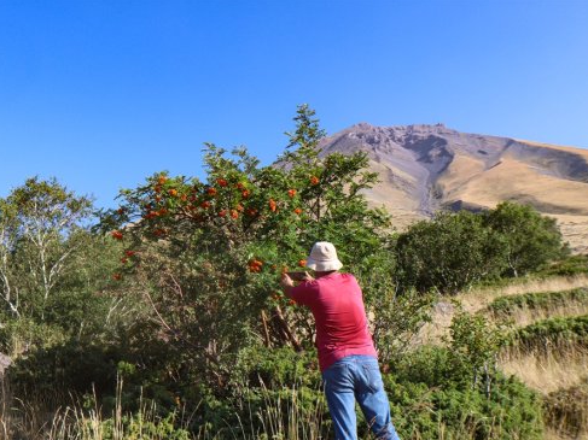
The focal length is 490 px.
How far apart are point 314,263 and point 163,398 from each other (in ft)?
8.76

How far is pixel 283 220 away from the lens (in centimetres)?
606

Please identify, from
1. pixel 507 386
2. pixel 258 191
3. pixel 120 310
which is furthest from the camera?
pixel 120 310

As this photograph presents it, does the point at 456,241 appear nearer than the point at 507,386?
No

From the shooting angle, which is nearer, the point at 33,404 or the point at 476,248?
the point at 33,404

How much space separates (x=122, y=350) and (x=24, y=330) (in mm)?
10810

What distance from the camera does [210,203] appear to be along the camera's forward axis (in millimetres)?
6095

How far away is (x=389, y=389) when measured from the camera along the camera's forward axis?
491 centimetres

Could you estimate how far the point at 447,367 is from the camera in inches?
208

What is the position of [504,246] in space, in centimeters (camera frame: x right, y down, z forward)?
(875, 111, 2074)

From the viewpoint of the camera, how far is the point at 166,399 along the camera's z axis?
541 centimetres

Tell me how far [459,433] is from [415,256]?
16.1 meters

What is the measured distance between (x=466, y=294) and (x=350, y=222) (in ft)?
34.9

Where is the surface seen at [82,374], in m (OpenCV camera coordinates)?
(-3.22, 2.36, 7.25)

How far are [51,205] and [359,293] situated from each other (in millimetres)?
17074

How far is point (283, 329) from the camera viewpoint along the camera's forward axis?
6.56 m

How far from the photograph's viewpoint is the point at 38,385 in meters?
7.15

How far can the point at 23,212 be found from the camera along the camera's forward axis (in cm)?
1766

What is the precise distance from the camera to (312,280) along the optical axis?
4.08 metres

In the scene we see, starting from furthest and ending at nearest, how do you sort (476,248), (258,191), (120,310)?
(476,248) > (120,310) > (258,191)

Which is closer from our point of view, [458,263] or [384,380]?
[384,380]

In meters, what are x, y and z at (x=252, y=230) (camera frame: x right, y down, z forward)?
(-0.54, 0.14, 6.32)

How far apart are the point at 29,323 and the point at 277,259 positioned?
1305 centimetres
